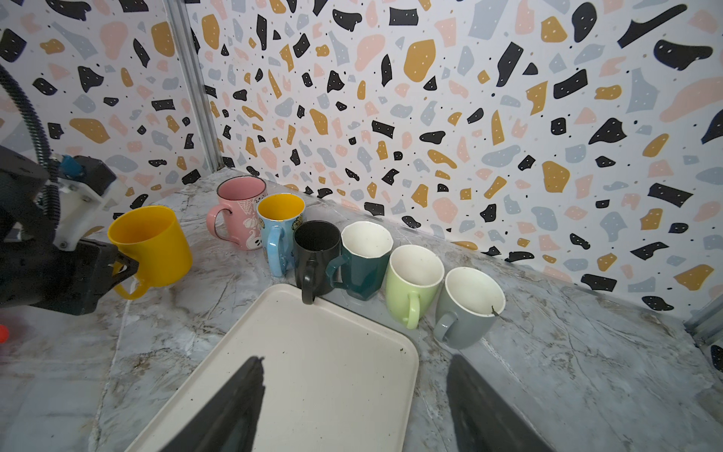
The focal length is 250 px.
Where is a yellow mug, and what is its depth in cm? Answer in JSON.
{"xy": [151, 242], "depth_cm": 35.2}
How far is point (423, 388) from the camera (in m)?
0.35
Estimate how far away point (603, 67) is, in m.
0.38
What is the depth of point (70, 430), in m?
0.29
